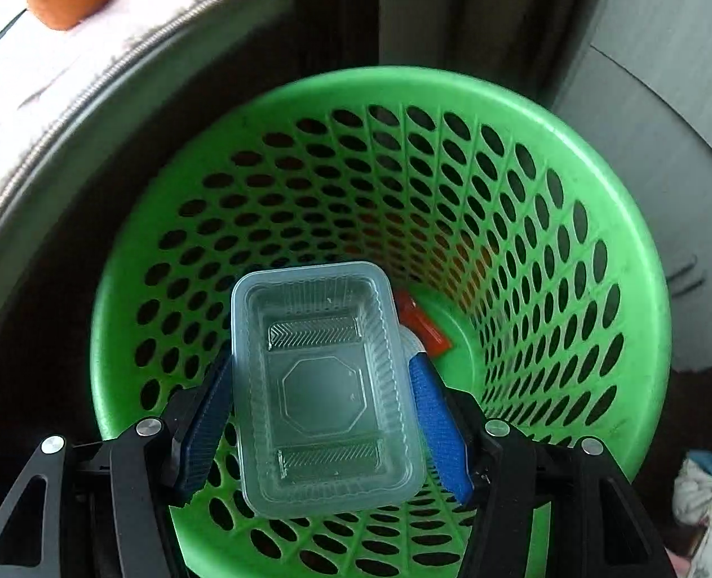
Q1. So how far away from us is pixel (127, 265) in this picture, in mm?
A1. ~156mm

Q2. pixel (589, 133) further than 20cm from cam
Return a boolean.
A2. true

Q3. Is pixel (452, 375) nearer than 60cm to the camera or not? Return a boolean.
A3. true

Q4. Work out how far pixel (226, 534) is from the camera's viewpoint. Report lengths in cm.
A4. ~10.9cm

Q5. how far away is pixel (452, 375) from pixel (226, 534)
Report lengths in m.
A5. ~0.277m

